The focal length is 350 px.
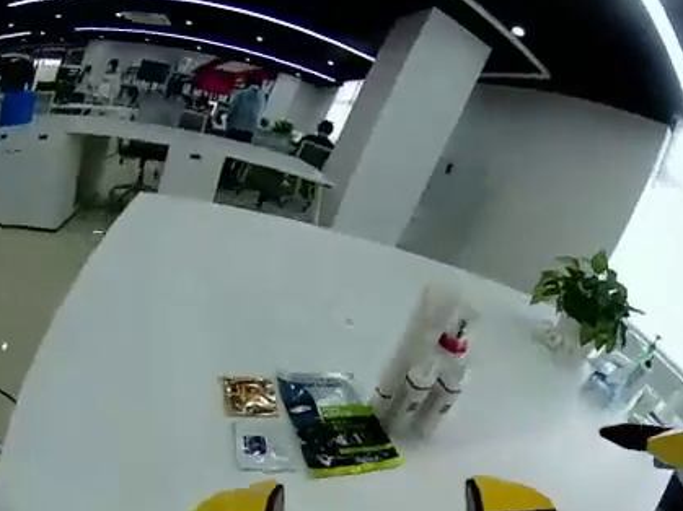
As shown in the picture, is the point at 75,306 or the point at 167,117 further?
the point at 167,117

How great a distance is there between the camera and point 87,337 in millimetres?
336

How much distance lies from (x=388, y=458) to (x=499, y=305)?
1.01 m

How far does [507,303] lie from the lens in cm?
127.2

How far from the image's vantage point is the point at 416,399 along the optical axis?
0.37 m

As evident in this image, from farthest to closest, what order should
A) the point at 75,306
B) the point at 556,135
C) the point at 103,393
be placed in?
1. the point at 556,135
2. the point at 75,306
3. the point at 103,393

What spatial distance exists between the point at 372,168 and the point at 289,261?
215.4cm

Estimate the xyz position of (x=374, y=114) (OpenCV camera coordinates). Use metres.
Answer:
(0.244, -1.181, 2.687)

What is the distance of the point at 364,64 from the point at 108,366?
6.02 meters

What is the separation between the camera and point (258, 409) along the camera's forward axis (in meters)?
0.35

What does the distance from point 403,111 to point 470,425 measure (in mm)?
2643

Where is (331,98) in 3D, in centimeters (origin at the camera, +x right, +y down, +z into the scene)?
(-22.3, -292.5, 589.7)

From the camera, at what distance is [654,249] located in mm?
1694

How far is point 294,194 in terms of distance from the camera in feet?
10.95

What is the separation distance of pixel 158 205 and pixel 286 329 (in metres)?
0.58

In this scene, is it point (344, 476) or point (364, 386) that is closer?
point (344, 476)

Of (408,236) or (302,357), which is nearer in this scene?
(302,357)

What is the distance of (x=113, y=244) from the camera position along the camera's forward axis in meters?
0.56

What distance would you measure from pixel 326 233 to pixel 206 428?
2.880 ft

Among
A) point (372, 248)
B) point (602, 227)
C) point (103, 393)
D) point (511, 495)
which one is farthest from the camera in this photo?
point (602, 227)

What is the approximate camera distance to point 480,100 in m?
3.42

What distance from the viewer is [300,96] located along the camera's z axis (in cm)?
574.4

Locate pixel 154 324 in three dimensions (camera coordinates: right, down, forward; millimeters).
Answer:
(-257, 81, 413)
